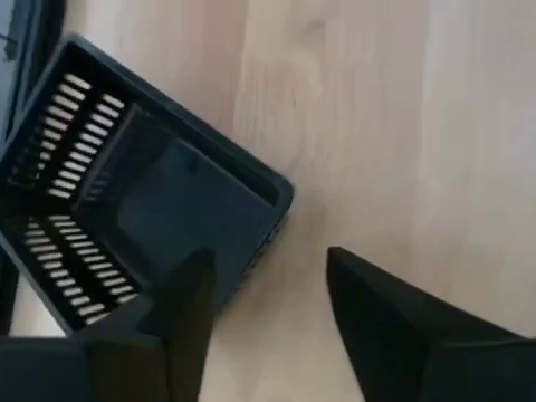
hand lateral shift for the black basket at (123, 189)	left 8.5 centimetres
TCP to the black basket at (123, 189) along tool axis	12.4 centimetres
